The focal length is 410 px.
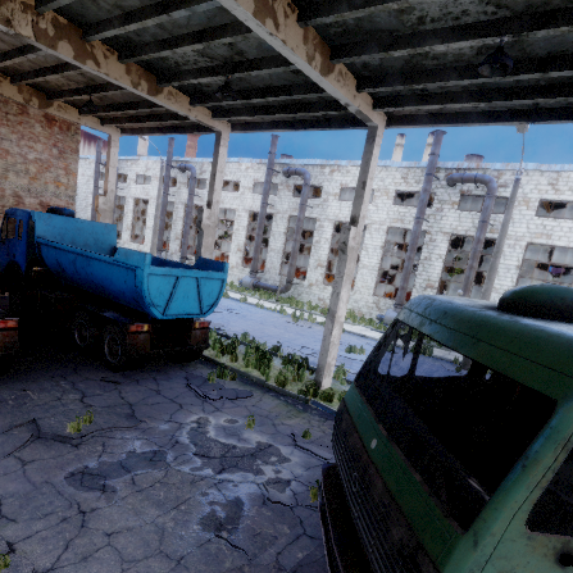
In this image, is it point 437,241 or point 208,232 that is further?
point 437,241

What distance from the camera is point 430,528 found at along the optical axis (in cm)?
243

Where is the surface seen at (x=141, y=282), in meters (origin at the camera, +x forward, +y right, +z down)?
(9.83, -3.47, -0.04)

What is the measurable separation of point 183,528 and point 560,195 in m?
27.3

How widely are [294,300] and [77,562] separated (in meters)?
29.0

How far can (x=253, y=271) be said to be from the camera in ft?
119

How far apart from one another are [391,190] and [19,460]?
2883 cm

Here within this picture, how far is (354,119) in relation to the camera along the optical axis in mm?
12730

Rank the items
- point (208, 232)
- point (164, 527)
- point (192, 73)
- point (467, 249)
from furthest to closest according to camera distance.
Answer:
point (467, 249), point (208, 232), point (192, 73), point (164, 527)

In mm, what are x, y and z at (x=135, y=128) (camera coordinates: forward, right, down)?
(19016, -6712, -6831)

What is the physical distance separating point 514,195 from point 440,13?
41.7ft

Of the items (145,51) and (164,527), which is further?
(145,51)

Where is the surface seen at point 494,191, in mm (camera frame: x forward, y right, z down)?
(25646, 12412, -5485)

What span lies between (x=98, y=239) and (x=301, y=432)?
10367 millimetres

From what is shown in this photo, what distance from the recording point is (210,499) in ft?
19.5

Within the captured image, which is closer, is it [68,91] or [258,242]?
[68,91]

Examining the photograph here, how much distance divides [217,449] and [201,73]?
9778mm

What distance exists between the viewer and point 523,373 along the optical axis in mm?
2505

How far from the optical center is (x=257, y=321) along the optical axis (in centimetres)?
2196

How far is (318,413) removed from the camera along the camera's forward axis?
10.3 m

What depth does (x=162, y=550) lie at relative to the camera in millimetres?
4742

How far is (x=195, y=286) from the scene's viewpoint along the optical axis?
11143 millimetres

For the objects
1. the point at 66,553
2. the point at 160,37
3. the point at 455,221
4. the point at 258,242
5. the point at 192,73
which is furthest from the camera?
the point at 258,242
